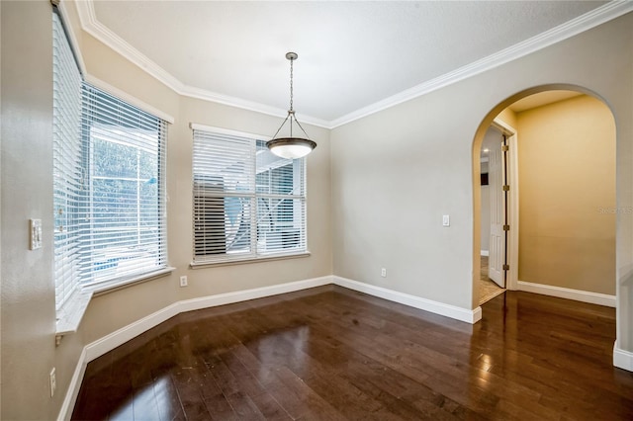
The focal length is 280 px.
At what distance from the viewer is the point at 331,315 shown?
3.38 m

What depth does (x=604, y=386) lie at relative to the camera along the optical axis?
1.96m

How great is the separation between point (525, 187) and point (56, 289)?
567 centimetres

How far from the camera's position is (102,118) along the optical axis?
8.14 feet

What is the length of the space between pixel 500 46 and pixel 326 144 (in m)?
2.74

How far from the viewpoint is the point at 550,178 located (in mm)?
4117

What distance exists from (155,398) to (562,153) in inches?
218

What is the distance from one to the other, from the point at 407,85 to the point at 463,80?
2.07 feet

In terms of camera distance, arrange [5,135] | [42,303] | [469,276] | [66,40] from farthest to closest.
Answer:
[469,276] > [66,40] > [42,303] > [5,135]

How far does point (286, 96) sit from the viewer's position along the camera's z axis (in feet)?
12.4

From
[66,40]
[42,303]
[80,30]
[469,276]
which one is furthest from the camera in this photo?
[469,276]

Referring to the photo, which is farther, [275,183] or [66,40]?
[275,183]

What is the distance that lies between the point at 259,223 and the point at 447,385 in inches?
118

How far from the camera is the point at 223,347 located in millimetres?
2592

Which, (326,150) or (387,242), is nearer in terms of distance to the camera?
(387,242)

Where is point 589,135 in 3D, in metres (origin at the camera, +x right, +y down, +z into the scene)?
(3.73, -1.02, 3.76)

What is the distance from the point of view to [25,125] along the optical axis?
119cm

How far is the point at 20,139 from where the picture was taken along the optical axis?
114cm

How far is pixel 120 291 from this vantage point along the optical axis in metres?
2.64

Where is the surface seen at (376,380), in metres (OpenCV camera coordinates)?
(0.45, 1.28, 2.07)

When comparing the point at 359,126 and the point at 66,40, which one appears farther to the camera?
the point at 359,126

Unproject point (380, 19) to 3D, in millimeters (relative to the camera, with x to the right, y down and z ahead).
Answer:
(531, -1593, 2291)

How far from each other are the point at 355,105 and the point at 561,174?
3.17 meters
